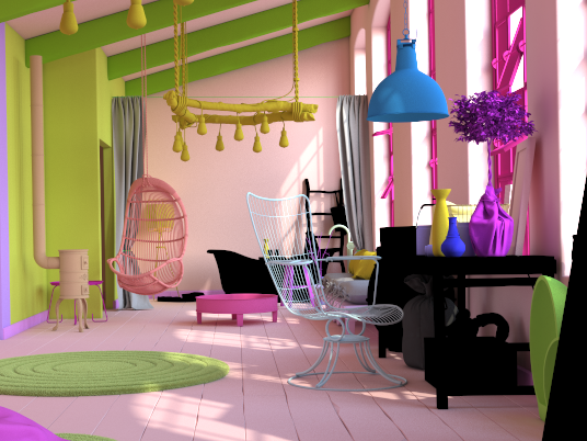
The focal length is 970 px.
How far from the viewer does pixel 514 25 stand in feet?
24.6

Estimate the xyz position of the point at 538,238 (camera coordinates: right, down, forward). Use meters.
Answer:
(1.41, 0.11, 5.80)

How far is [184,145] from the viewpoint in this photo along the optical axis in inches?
407

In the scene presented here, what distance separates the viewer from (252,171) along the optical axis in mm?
14539

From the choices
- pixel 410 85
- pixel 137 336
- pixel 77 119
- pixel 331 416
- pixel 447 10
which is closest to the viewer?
pixel 331 416

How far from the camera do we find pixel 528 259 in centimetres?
541

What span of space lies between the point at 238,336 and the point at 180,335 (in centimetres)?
58

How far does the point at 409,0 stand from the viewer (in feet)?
32.2

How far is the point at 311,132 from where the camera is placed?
14603 millimetres

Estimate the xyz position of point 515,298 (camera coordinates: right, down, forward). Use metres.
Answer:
(1.39, 0.49, 6.28)

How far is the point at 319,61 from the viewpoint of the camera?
14618 millimetres

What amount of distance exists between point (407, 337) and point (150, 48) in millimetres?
6704

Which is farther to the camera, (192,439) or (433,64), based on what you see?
(433,64)

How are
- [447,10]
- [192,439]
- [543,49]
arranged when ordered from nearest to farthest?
1. [192,439]
2. [543,49]
3. [447,10]

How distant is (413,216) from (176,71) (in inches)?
108

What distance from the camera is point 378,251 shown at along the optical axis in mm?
7399

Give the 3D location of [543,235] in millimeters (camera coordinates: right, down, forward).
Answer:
(1416, 85, 5697)

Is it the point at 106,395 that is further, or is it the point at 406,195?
the point at 406,195

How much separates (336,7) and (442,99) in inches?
254

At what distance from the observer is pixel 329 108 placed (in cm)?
1462

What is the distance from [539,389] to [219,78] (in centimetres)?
1016

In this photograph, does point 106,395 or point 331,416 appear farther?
point 106,395

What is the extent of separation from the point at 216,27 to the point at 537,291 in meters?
8.07
